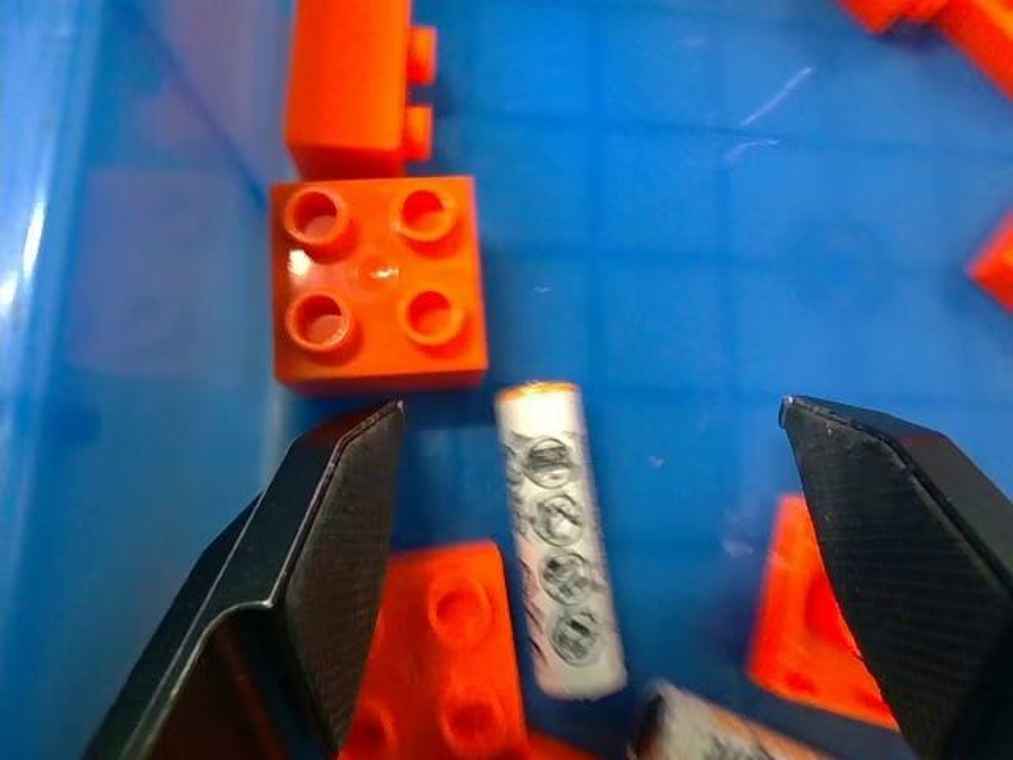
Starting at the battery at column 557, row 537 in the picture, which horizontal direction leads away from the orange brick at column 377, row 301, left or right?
Right.
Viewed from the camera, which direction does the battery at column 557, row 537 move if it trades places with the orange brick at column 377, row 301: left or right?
Left.
